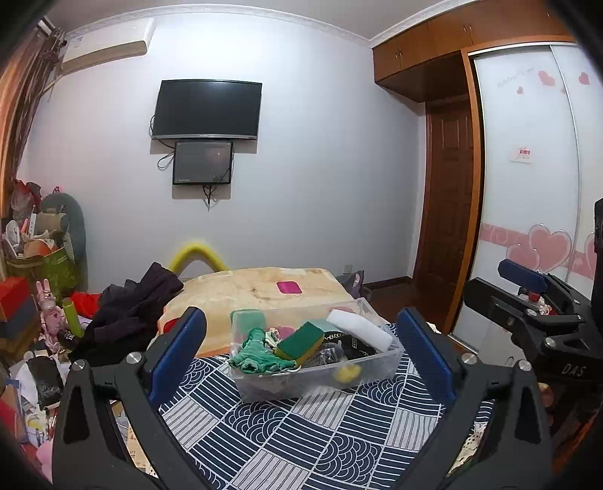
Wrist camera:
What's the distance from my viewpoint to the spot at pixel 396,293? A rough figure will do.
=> About 221 centimeters.
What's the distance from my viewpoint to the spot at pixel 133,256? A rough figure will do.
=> About 134 centimeters.
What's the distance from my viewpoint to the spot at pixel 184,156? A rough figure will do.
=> About 128 centimeters.
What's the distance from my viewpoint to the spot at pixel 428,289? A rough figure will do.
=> About 216 centimeters.
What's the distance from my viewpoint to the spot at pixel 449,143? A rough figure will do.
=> About 176 centimeters.
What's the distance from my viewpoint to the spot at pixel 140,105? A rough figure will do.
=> About 110 centimeters.
